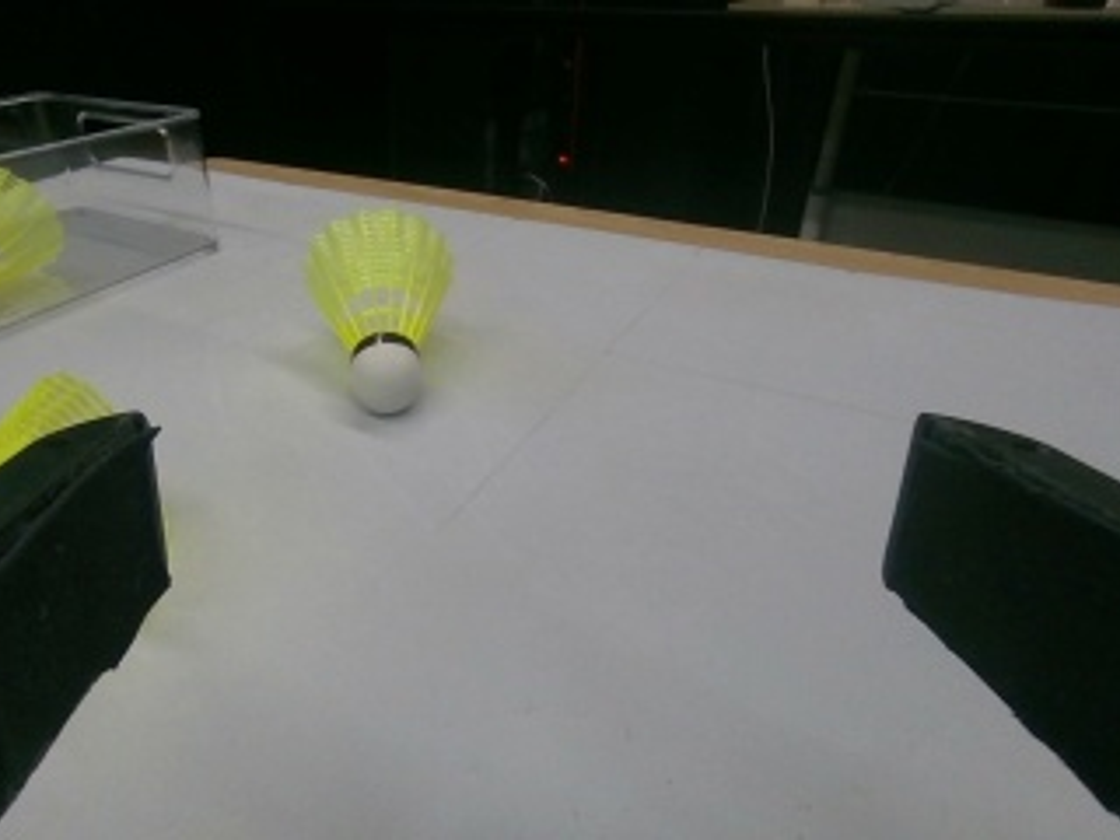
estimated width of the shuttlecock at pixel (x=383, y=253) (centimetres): 4.7
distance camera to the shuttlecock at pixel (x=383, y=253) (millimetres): 301
